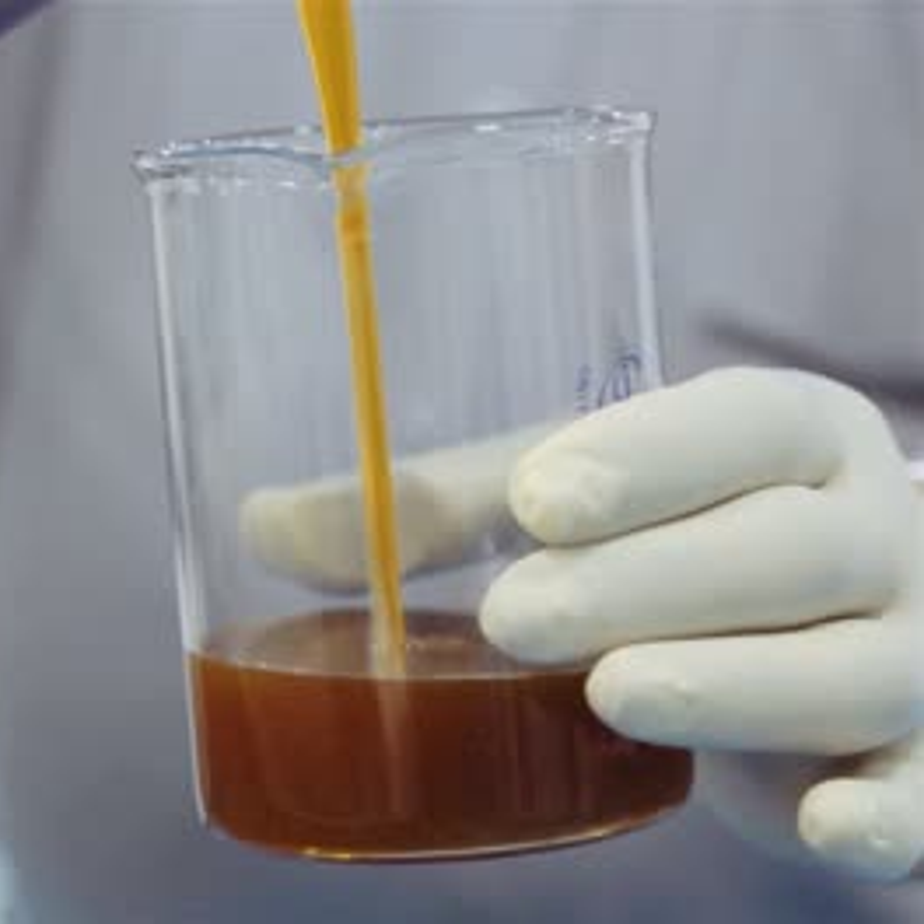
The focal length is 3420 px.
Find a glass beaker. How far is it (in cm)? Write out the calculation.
Pixel: (460, 418)
Edges: (383, 859), (404, 124)
Size in the image = sqrt((404 - 383)**2 + (859 - 124)**2) = 735 px
Real size ~ 11.9 cm
Distance from the camera = focal length * real size / size in the image = 3420 * 11.9 / 735 = 55.4 cm
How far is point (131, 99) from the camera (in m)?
0.78
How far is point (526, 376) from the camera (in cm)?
55.5
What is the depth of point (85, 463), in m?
0.78
